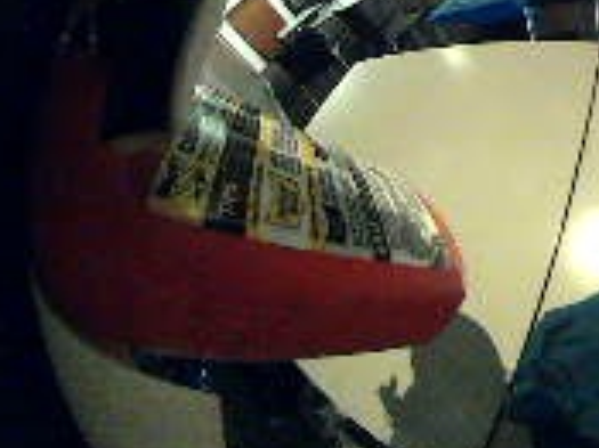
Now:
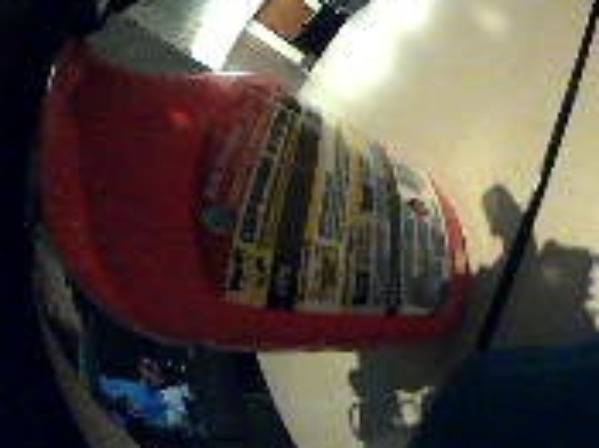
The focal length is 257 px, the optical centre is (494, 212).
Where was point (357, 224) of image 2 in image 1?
moved
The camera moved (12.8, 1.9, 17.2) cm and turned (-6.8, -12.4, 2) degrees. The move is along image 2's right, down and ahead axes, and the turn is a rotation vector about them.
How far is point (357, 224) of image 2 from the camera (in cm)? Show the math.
Match in image 1: it moved, so can't triangulate
Depth ≈ 8.1 cm
